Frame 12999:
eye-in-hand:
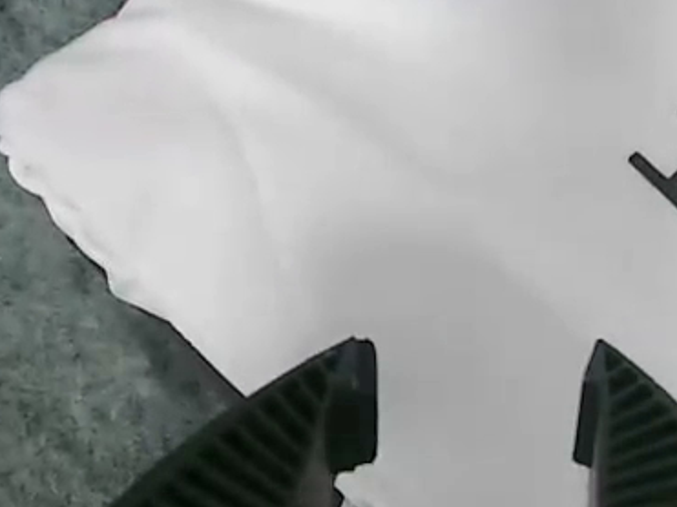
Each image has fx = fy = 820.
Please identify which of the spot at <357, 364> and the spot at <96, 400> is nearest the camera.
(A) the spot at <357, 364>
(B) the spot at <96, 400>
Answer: A
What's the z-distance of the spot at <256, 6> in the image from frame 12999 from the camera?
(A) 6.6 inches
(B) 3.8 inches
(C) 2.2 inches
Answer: A
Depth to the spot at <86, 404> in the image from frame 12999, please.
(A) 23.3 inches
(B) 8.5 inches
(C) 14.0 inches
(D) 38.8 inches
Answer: B
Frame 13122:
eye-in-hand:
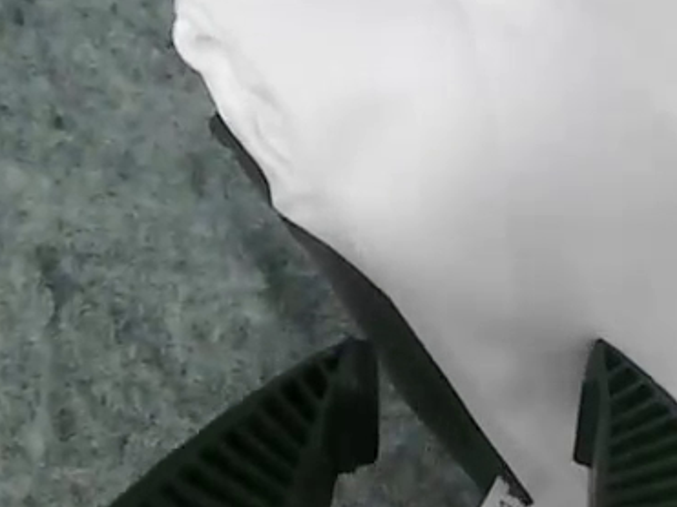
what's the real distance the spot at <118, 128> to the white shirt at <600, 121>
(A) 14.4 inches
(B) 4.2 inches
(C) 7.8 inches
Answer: B
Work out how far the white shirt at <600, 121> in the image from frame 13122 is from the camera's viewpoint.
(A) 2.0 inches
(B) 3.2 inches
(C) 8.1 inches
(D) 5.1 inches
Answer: D
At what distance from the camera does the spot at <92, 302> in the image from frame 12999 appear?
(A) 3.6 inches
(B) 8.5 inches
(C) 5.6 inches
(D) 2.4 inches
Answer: B
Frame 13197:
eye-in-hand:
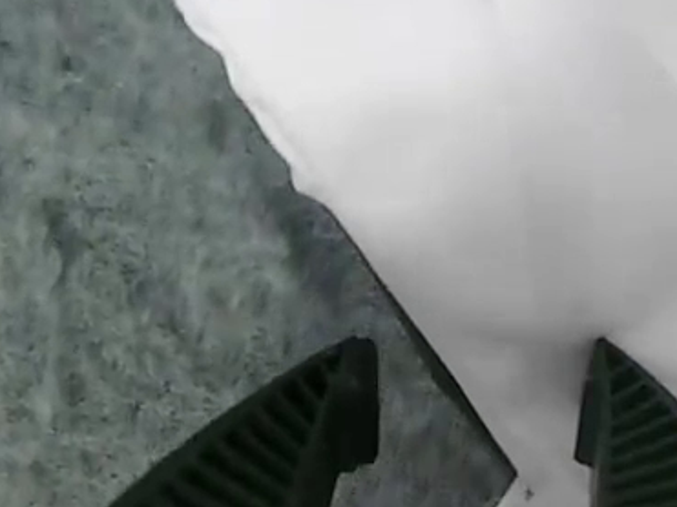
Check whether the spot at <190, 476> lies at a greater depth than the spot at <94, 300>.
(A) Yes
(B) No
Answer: B
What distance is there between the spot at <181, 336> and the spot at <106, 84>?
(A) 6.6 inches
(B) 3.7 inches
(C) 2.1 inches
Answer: C
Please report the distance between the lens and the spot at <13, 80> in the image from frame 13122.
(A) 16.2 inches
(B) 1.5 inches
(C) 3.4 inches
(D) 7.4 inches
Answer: D
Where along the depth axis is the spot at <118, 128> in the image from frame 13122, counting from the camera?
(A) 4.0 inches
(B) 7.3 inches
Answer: B
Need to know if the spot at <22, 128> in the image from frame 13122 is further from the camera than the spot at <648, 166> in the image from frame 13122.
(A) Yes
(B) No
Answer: A
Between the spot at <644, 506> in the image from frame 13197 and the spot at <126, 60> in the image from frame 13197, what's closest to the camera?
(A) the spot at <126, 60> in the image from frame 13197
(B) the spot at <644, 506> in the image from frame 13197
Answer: B
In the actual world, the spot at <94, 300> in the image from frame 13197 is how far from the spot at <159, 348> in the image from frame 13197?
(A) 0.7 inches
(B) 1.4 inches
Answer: A
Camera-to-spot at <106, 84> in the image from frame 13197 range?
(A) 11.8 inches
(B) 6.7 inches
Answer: B
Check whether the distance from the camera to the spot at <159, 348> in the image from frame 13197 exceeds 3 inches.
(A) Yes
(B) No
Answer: A
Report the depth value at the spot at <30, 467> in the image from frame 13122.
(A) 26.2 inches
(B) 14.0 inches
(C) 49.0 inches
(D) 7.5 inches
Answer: D
